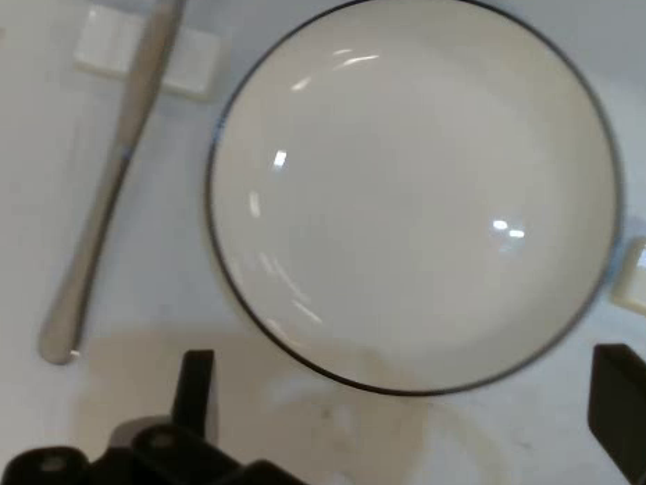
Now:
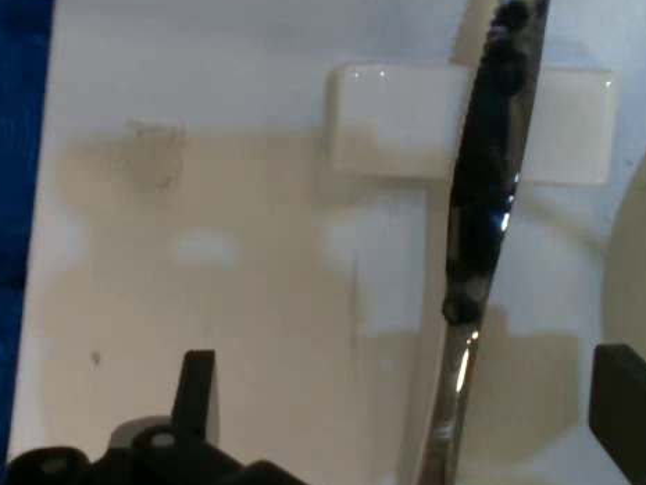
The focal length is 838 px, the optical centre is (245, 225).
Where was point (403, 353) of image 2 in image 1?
[91, 179]
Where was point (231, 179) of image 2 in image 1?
[21, 61]
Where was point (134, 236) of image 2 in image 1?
out of view
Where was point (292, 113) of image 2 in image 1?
[64, 31]
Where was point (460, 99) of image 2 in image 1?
[141, 32]
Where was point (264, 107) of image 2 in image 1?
[50, 25]
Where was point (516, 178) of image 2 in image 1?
[157, 77]
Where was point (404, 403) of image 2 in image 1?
[84, 208]
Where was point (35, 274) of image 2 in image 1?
out of view
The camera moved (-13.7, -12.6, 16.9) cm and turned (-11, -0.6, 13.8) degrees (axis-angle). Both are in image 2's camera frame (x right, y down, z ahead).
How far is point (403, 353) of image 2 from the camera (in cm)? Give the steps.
In image 1: (91, 179)
Lens distortion: small
Without the rotation = (91, 179) rotated by (11, 0.6, -13.8) degrees = (70, 54)
Disparity in x = 70 - 403 = -333 px
Pixels from centre = 70 - 245 = -175 px
Depth = (focal length * move right - pixels from centre * move ahead) / disparity = (838 * (-13.7) - (-175) * 16.9) / (-333) = (-11480.6 - (-2957.5)) / (-333) = -8523.1 / (-333) = 25.6 cm
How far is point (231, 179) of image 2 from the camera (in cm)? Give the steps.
In image 1: (21, 61)
Lens distortion: small
Without the rotation = (21, 61) rotated by (11, 0.6, -13.8) degrees = (-35, -51)
Disparity in x = -35 - 231 = -266 px
Pixels from centre = -35 - 245 = -280 px
Depth = (focal length * move right - pixels from centre * move ahead) / disparity = (838 * (-13.7) - (-280) * 16.9) / (-266) = (-11480.6 - (-4732)) / (-266) = -6748.6 / (-266) = 25.4 cm
